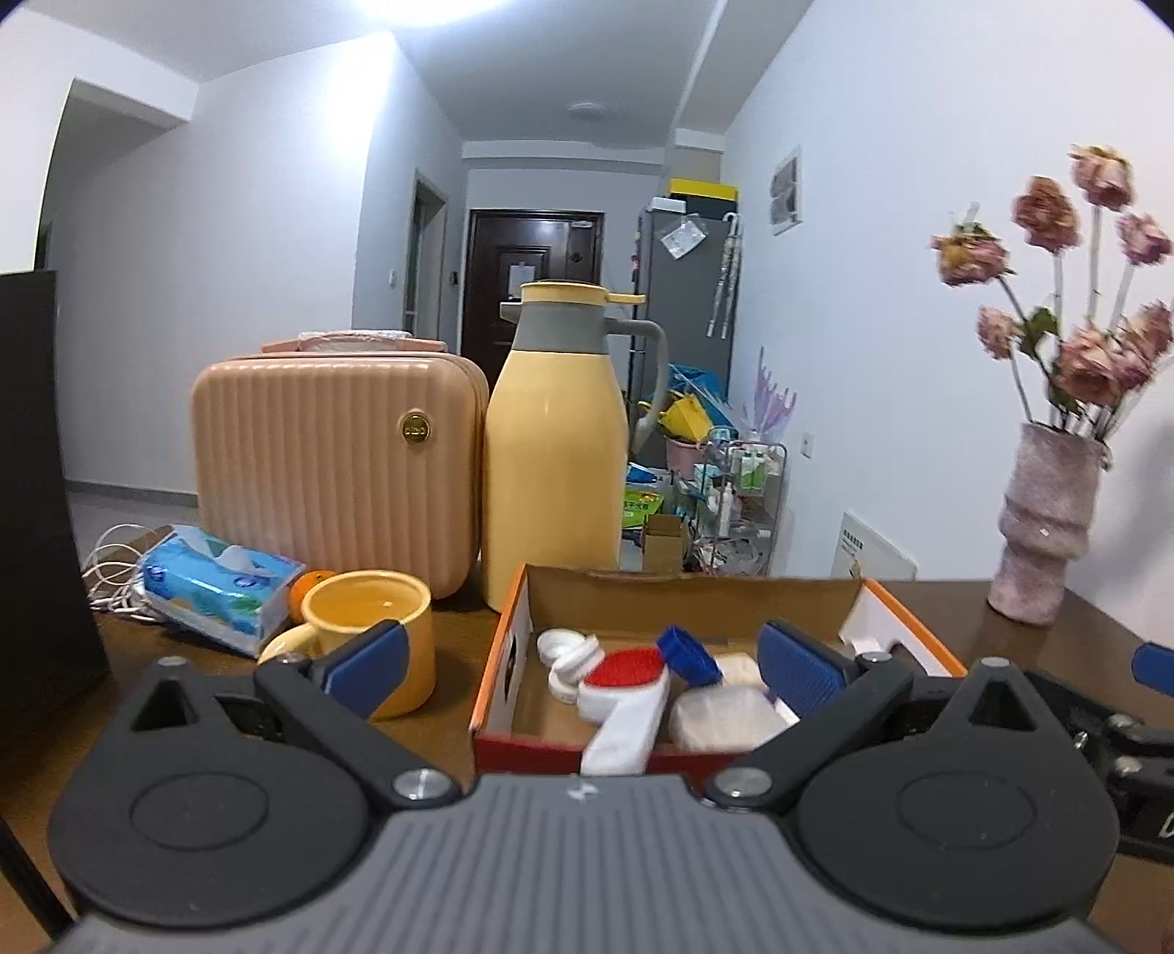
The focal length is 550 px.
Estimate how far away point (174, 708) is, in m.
0.07
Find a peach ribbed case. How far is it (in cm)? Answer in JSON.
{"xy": [307, 468], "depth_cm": 46.6}
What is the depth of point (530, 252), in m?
4.44
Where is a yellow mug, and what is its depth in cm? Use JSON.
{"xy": [344, 604], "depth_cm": 39.5}
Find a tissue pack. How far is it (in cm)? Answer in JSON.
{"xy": [226, 591], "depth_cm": 37.6}
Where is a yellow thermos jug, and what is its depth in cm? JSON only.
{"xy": [556, 422], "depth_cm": 47.3}
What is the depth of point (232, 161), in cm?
218.2
